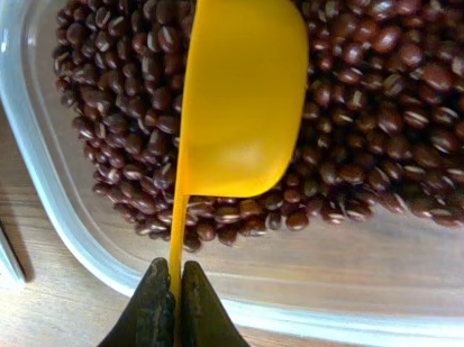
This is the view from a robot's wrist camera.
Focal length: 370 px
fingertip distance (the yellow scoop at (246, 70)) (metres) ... 0.057
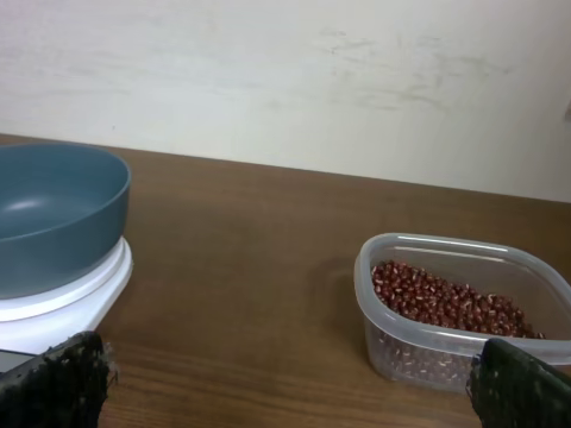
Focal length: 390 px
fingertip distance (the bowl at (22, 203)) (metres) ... 0.375
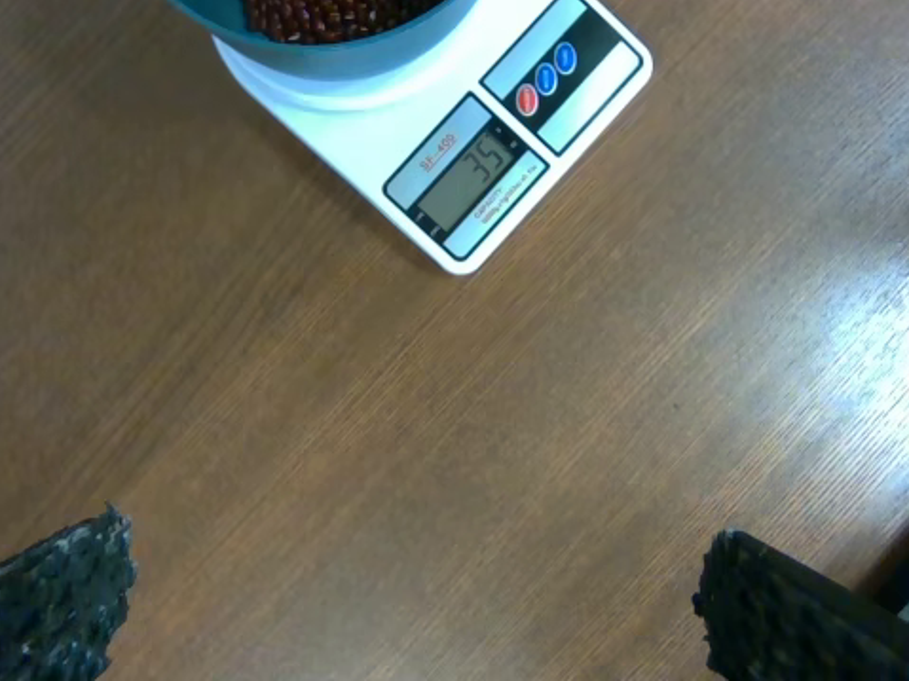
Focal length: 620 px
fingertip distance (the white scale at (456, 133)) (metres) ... 0.255
